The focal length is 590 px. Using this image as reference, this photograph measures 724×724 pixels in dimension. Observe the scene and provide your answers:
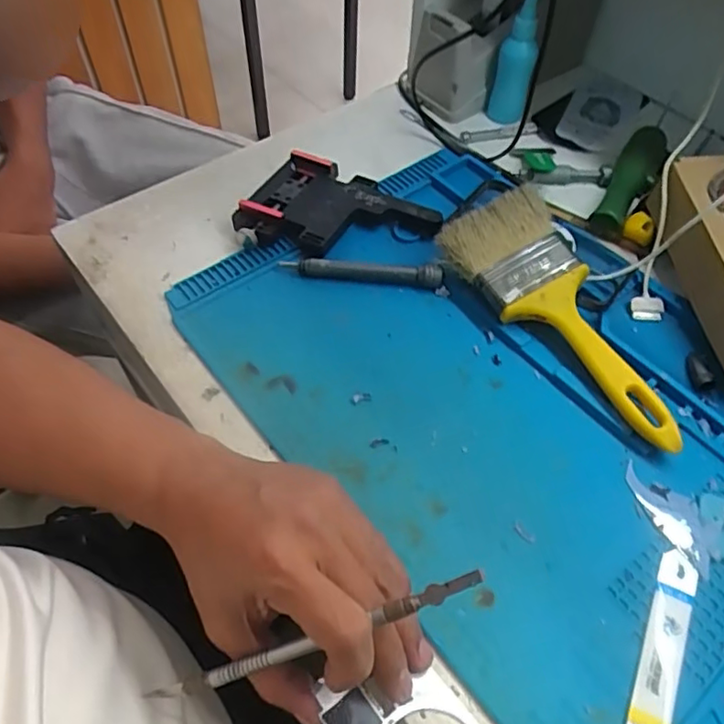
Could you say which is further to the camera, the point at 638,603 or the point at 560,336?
the point at 560,336

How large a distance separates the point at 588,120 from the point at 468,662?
0.519 m

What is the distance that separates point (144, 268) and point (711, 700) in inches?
19.12

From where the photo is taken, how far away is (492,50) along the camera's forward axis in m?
0.565

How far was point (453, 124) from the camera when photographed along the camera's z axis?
0.610m

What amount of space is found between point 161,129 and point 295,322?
2.018 ft

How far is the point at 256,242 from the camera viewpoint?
0.497m

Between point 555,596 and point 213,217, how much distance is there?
398 millimetres

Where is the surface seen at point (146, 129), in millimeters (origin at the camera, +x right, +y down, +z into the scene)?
(-330, -356, 907)

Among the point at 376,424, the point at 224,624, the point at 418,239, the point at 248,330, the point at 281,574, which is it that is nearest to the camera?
the point at 281,574

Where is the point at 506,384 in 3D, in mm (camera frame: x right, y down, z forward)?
(104, 17, 423)

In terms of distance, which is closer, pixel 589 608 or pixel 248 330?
pixel 589 608

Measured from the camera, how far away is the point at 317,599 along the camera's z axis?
0.253m

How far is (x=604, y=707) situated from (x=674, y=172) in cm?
38.0

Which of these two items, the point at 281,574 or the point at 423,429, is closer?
the point at 281,574

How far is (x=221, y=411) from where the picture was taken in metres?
0.407

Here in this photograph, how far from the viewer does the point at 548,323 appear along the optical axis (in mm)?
429

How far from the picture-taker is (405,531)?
0.359 metres

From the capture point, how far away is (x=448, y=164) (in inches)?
21.64

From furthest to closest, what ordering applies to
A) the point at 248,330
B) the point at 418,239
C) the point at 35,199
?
the point at 35,199
the point at 418,239
the point at 248,330

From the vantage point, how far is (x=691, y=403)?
1.352 ft

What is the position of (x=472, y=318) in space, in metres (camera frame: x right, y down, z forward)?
(0.085, -0.033, 0.451)

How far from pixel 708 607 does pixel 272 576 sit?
10.03 inches
